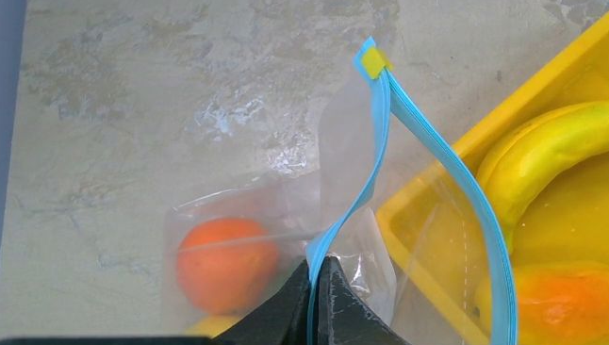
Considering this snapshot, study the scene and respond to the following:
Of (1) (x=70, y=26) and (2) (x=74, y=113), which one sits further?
(1) (x=70, y=26)

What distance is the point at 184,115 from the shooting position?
1.313ft

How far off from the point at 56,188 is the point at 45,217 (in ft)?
0.096

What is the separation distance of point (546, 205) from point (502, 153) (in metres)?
0.072

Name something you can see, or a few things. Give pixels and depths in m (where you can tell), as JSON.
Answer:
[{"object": "zip-top bag", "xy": [267, 197], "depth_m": 0.362}, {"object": "zipper", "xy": [379, 122]}]

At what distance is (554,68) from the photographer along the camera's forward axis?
10.60 inches

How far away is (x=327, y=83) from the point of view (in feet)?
1.230

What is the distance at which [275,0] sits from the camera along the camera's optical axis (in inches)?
16.06

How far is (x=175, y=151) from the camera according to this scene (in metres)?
0.393

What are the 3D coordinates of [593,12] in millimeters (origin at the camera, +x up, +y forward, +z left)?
(139, 334, -251)

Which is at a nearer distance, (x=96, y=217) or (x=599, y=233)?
(x=599, y=233)

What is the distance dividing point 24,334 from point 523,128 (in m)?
0.463

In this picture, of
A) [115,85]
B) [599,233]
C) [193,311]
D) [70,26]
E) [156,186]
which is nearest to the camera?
[599,233]

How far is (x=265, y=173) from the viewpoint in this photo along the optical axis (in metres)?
0.367

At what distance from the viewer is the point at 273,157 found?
0.369m

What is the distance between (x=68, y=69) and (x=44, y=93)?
0.035 m

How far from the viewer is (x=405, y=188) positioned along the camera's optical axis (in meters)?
0.275

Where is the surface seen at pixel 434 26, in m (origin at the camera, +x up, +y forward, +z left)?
(0.132, 0.364, -0.118)
